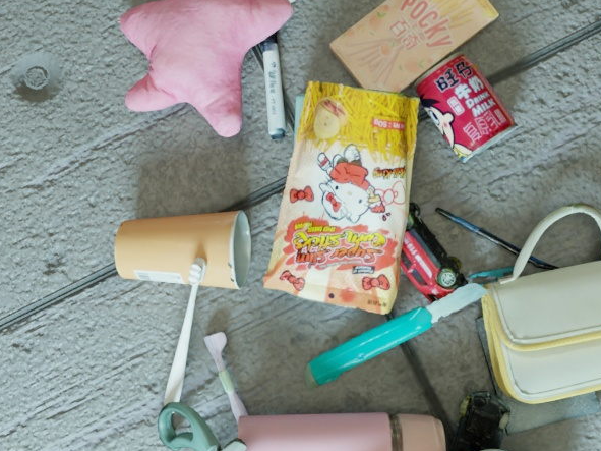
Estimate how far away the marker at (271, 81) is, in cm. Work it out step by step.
Edges: (267, 38), (278, 139)
Actual size across the view ≈ 10.5 cm
Size in pixels = √((278 - 267)² + (139 - 38)²) = 102 px
Focal length ≈ 930 px
Depth = focal length × actual size / size in pixels = 930 × 10.5 / 102 = 95.7 cm
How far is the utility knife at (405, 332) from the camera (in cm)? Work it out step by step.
Edges: (307, 378), (482, 285)
Actual size across the view ≈ 19.4 cm
Size in pixels = √((482 - 307)² + (378 - 285)²) = 198 px
Depth = focal length × actual size / size in pixels = 930 × 19.4 / 198 = 91.1 cm
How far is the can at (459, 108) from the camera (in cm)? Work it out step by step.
Edges: (436, 67), (490, 146)
Actual size across the view ≈ 9.5 cm
Size in pixels = √((490 - 436)² + (146 - 67)²) = 96 px
Depth = focal length × actual size / size in pixels = 930 × 9.5 / 96 = 92.0 cm
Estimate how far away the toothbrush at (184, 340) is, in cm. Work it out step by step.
Edges: (200, 257), (170, 403)
Actual size across the view ≈ 14.5 cm
Size in pixels = √((200 - 170)² + (403 - 257)²) = 149 px
Depth = focal length × actual size / size in pixels = 930 × 14.5 / 149 = 90.5 cm
